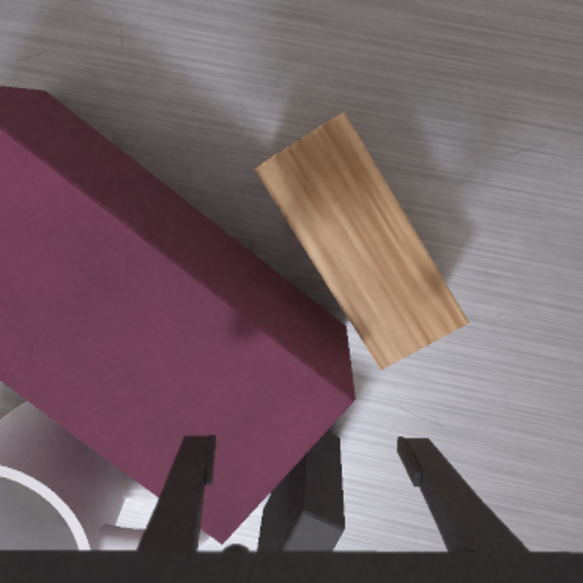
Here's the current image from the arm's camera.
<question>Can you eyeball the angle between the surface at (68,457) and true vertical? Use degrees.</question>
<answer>4°</answer>
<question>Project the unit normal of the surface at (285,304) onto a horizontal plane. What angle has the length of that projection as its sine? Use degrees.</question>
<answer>90°</answer>
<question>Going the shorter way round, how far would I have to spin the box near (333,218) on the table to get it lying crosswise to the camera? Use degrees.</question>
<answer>58°</answer>
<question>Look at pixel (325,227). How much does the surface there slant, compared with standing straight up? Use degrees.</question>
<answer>90°</answer>
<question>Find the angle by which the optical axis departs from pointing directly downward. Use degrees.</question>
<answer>16°</answer>
